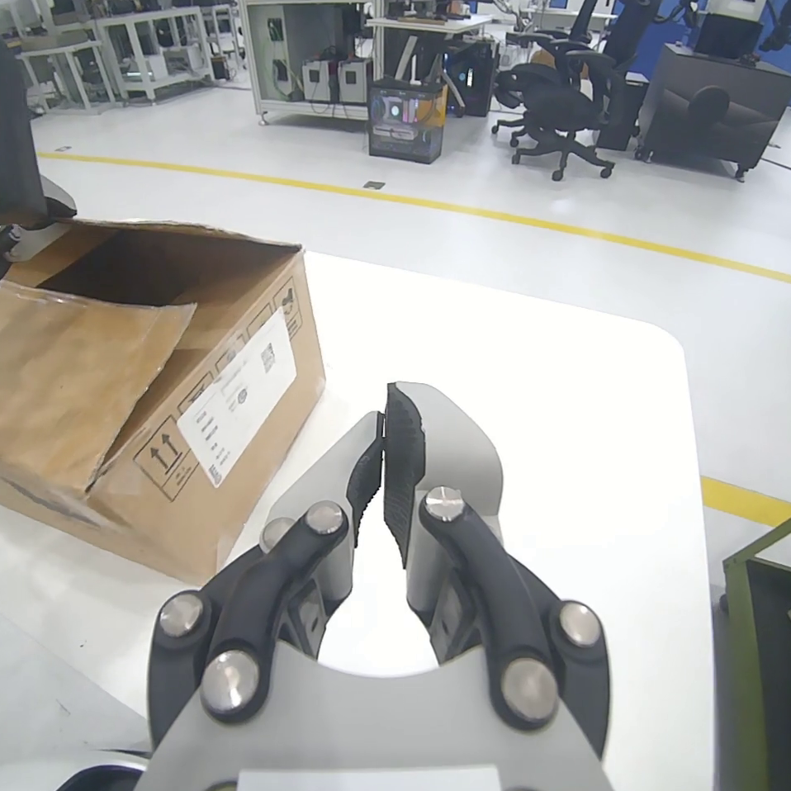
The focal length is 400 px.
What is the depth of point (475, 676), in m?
0.059
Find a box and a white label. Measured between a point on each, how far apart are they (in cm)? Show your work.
Box: at (130, 391), depth ≈ 22.3 cm
White label: at (222, 421), depth ≈ 28.5 cm
Offset across the image ≈ 3.2 cm
Depth offset = 28.5 − 22.3 = 6.2 cm
Straight-line distance = √(offset across the image² + depth offset²) = √(3.2² + 6.2²) = 7.0 cm
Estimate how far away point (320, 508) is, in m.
0.087
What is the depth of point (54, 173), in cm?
265.1
